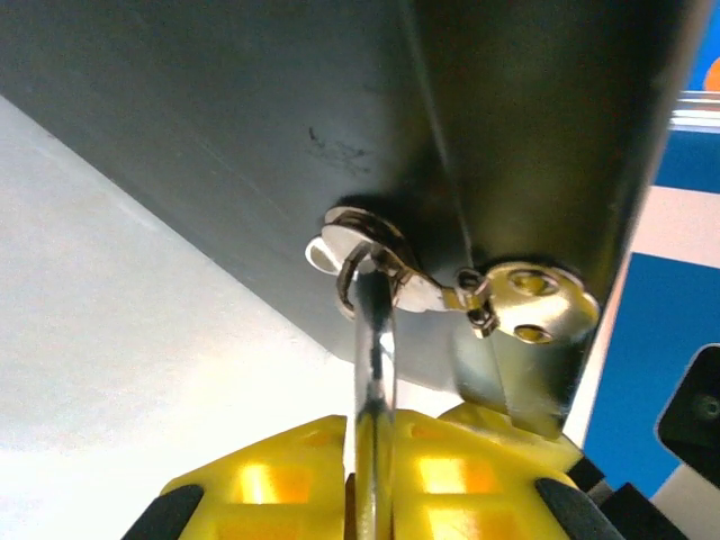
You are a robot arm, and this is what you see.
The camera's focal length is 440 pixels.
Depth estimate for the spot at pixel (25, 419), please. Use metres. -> Close to 0.085 metres.
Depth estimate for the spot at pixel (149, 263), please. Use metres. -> Close to 0.101 metres.
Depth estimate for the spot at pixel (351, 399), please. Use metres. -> Close to 0.214 metres.
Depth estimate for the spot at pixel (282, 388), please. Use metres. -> Close to 0.160 metres.
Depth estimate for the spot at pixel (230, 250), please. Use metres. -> Close to 0.105 metres.
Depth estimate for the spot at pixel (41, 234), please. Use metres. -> Close to 0.080 metres.
